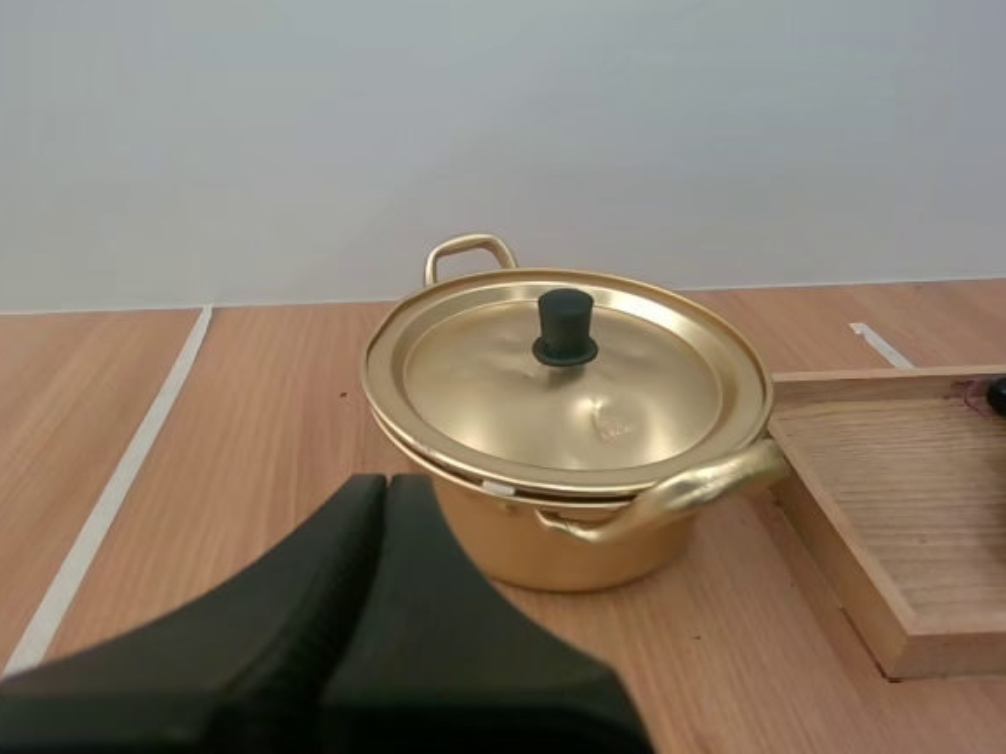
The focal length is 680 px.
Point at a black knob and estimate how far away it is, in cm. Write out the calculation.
Pixel: (563, 344)
Opposite edges: (564, 289), (564, 365)
Size in the image = 365 - 289 = 76 px
Actual size ≈ 3.2 cm
Distance = focal length × actual size / size in the image = 680 × 3.2 / 76 = 28.6 cm
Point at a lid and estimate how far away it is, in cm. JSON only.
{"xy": [541, 381], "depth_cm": 27.3}
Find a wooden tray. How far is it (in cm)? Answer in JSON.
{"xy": [892, 501], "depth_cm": 30.2}
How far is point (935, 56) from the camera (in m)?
0.43
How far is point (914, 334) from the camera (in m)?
0.45
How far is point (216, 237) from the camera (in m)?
0.47
